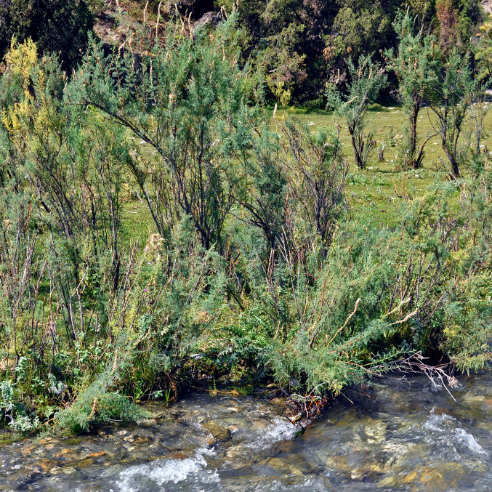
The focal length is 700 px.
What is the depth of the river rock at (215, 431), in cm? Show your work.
Opposite edges: (209, 420), (226, 438)
Physical size ≈ 23.9 cm
Size in the image = √((226 - 209)² + (438 - 420)²) = 25 px
Distance from the camera = focal length × physical size / size in the image = 700 × 23.9 / 25 = 669.2 cm
